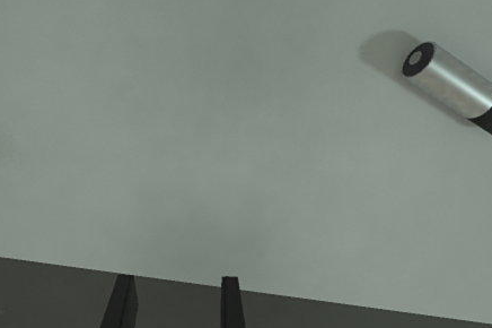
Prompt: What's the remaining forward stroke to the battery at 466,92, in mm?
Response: Still 53 mm.

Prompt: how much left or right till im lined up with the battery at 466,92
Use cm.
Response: Around 9.6 cm to the right.

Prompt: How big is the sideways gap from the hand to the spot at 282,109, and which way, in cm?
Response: It comes to 3.7 cm to the right.

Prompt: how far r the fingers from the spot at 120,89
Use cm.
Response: I'd put it at 8.0 cm.

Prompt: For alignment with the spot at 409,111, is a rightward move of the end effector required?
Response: Yes.

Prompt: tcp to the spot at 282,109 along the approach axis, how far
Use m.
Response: About 0.067 m along the axis.

